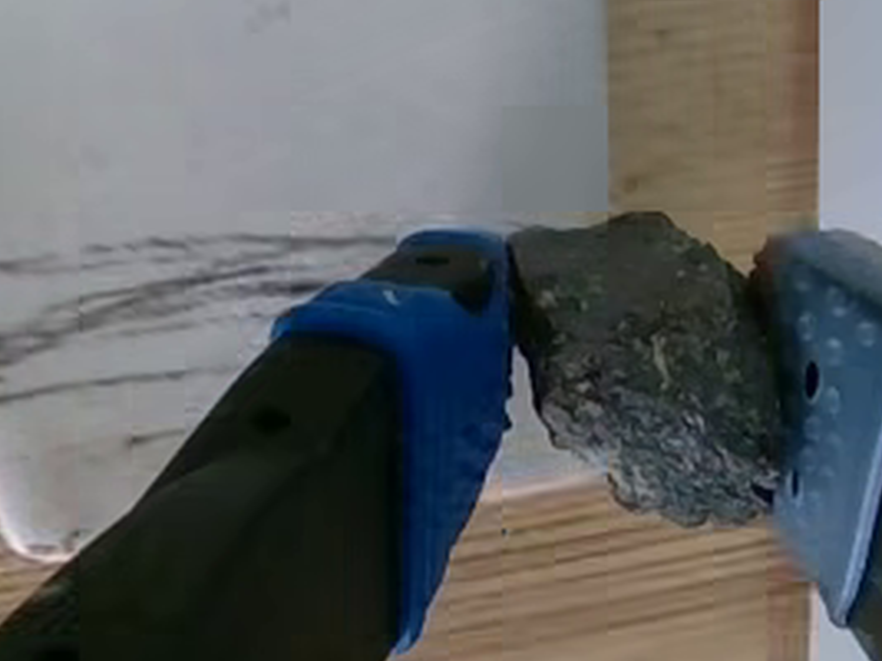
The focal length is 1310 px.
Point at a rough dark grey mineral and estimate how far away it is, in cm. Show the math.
Location: (639, 328)
Edges: (623, 215), (668, 516)
Span in pixels = √((668 − 623)² + (516 − 215)²) = 304 px
True span ≈ 2.9 cm
Depth = focal length × true span ÷ span in pixels = 1310 × 2.9 ÷ 304 = 12.5 cm
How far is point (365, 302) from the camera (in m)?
0.112
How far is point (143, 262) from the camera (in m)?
0.114
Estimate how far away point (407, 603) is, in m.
0.121
